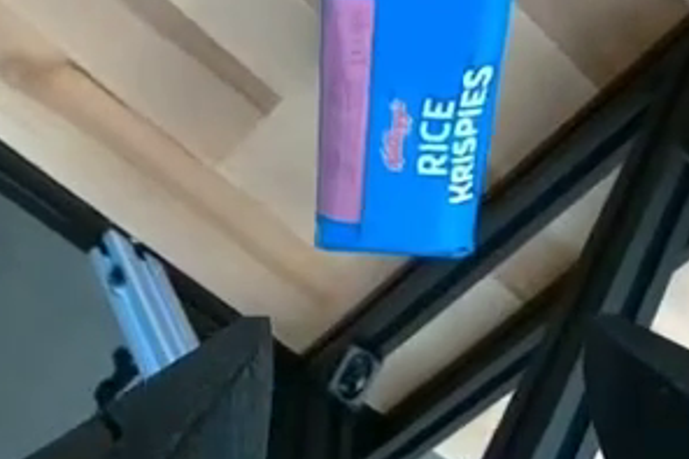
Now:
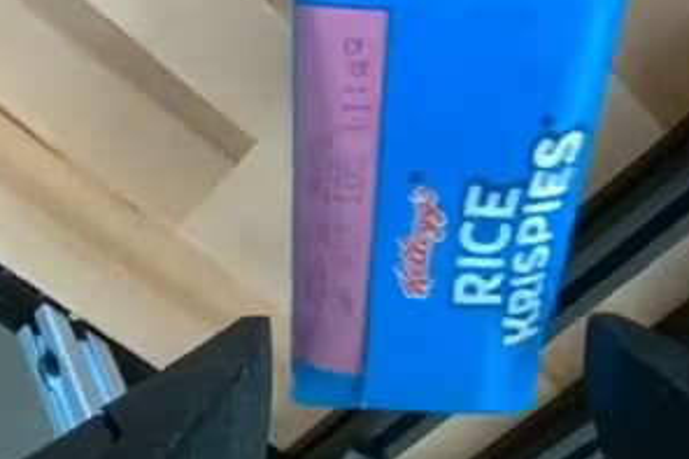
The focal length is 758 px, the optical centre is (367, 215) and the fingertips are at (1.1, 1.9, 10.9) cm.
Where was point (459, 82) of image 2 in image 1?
[418, 36]
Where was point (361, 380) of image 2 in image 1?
[361, 226]
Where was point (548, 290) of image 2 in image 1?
[477, 168]
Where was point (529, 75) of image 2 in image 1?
[459, 32]
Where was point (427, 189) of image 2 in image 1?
[400, 101]
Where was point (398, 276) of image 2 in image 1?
[382, 156]
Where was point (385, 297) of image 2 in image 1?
[374, 169]
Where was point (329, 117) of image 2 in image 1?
[343, 58]
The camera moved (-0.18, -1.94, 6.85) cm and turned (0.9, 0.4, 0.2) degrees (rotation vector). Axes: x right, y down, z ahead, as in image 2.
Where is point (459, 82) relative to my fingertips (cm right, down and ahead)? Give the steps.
Same point in image 1: (418, 36)
Lens distortion: small
With the camera's turn undone = (418, 36) rotated by (-0.9, -0.4, -0.2) degrees = (412, 48)
Parallax in x = 412 - 459 = -47 px
Pixels from centre = 412 - 367 = 45 px
Depth = (focal length × move right - pixels from centre × move ahead) / parallax = (758 × (-0.18) - 45 × 6.85) / (-47) = (-136.44 - 308.25) / (-47) = -444.69 / (-47) = 9.5 cm
Right of the camera = (x - centre x) × depth / focal length = (459 - 367) × 9.5 / 758 = 1.2 cm
Down from the camera = (y - centre y) × depth / focal length = (82 - 215) × 9.5 / 758 = -1.7 cm
Offset = (right, down, depth) - fingertips = (1.2, -1.7, 9.5) - (1.1, 1.9, 10.9) = (0.1, -3.6, -1.4) cm
Would closing now pinch that exact spot? no
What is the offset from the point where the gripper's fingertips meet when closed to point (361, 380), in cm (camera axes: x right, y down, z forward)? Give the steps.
Same point in image 1: (361, 226)
Lens distortion: small
With the camera's turn undone = (361, 226) rotated by (-0.9, -0.4, -0.2) degrees = (356, 238)
Parallax in y = 238 - 380 = -142 px
Pixels from centre = 238 - 215 = 23 px
Depth = (focal length × move down - pixels from centre × move ahead) / parallax = (758 × (-1.94) - 23 × 6.85) / (-142) = (-1470.52 - 157.55) / (-142) = -1628.07 / (-142) = 11.5 cm
Right of the camera = (x - centre x) × depth / focal length = (361 - 367) × 11.5 / 758 = -0.1 cm
Down from the camera = (y - centre y) × depth / focal length = (380 - 215) × 11.5 / 758 = 2.5 cm
Offset = (right, down, depth) - fingertips = (-0.1, 2.5, 11.5) - (1.1, 1.9, 10.9) = (-1.2, 0.6, 0.6) cm
Would closing now pinch that exact spot? yes
